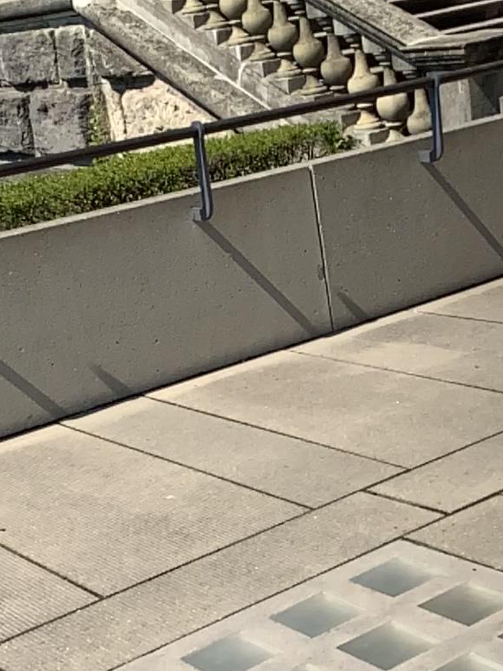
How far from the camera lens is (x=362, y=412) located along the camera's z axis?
16.2 ft

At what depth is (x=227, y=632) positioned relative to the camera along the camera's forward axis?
335 centimetres

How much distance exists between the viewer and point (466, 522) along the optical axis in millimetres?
3812

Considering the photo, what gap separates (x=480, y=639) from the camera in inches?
123

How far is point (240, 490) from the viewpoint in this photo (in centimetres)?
435

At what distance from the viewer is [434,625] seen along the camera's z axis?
10.5 ft
